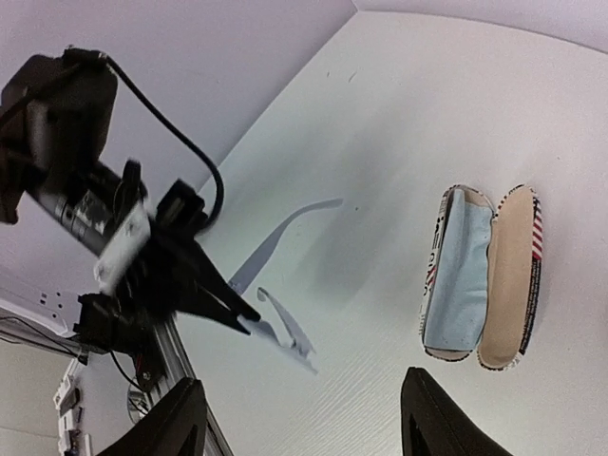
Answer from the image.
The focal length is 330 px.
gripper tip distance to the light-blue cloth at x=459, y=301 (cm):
22.1
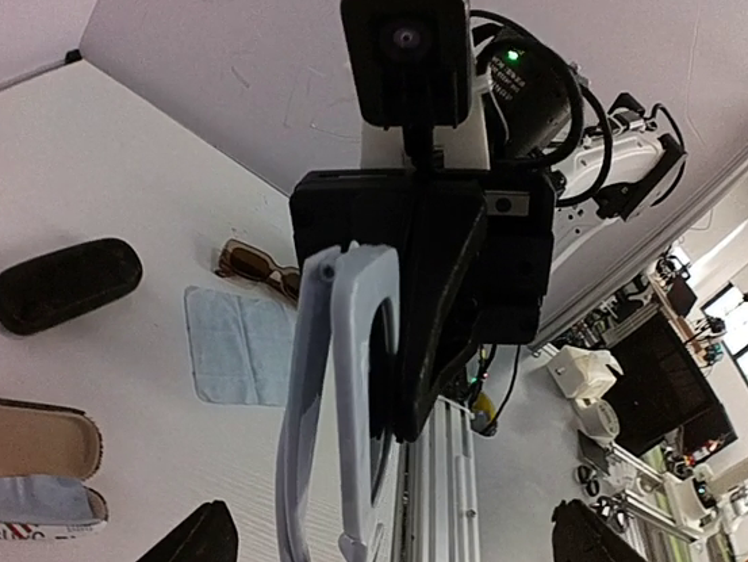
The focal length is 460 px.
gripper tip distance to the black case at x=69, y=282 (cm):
38.6
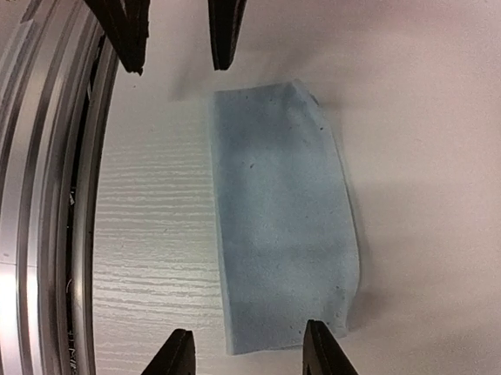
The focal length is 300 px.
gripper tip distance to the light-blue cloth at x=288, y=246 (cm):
6.4
